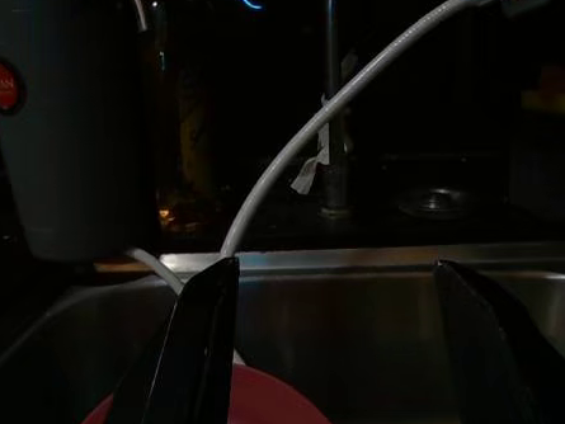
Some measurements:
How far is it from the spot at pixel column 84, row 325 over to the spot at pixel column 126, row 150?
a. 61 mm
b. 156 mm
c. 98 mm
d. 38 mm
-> b.
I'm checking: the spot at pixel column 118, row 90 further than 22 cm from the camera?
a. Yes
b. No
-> a.
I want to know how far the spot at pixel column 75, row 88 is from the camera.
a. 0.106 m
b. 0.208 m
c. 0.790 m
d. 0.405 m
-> d.
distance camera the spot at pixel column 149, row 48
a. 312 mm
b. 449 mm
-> b.
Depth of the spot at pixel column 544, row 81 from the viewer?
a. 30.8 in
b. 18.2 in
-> b.
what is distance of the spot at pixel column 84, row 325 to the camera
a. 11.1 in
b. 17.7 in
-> b.
